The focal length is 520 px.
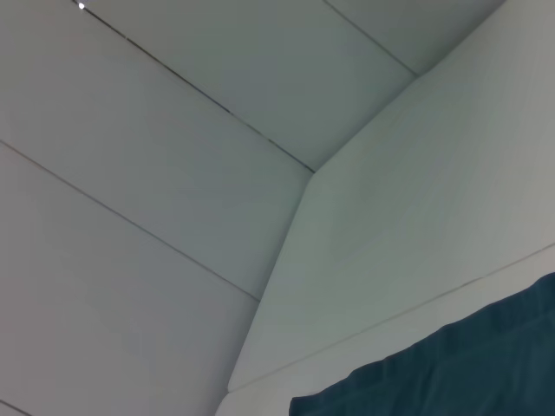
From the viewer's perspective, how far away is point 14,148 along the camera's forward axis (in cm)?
100.4

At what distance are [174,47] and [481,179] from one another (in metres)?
0.774

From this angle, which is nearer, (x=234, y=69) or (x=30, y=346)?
(x=30, y=346)

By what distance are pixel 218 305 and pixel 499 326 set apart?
74.8cm

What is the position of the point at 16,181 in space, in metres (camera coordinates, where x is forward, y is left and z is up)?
(0.989, 0.494, 0.054)

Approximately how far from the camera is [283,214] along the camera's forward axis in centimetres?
126.3

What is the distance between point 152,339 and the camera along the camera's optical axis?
1.022m

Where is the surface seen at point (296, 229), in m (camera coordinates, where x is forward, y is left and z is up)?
(1.204, -0.032, -0.043)

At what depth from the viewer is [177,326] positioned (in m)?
1.054

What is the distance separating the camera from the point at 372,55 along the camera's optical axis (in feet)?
3.481

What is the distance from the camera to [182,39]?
3.690 ft

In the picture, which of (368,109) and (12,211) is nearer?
(12,211)

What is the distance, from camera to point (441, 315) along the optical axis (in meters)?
0.527

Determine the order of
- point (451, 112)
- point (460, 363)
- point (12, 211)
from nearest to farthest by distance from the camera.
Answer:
point (460, 363) → point (451, 112) → point (12, 211)

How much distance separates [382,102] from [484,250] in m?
0.669

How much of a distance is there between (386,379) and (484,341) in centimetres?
12.9

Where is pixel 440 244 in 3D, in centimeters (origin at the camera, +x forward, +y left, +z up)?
(60.6, -18.2, -3.9)

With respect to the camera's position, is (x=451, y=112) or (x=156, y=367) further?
(x=156, y=367)

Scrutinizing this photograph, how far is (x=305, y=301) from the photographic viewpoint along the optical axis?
88.7cm

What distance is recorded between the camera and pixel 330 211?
3.455 feet

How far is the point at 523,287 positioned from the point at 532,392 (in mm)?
101

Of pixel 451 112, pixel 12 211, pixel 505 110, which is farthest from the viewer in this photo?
pixel 12 211

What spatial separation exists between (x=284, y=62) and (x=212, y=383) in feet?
2.221
